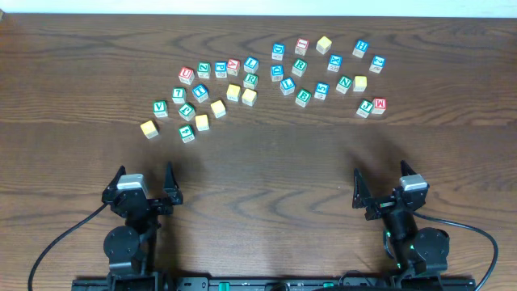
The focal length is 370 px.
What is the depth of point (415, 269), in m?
0.626
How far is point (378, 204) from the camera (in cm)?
68.9
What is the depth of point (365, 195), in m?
0.698
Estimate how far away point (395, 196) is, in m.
0.698
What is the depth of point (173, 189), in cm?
69.4
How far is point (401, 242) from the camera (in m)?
0.673
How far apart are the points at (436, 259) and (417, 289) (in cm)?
8.3
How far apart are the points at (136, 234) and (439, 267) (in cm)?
48.3
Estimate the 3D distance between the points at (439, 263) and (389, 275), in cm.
14.8
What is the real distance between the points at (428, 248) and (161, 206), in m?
0.468
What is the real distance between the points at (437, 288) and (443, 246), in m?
0.093
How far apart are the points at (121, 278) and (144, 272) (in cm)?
5.3
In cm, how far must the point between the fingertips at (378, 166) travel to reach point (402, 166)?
4.9
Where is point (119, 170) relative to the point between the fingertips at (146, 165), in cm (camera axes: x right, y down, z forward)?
-4.8, 1.0, -1.8
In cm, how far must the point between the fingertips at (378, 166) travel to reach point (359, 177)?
5.9
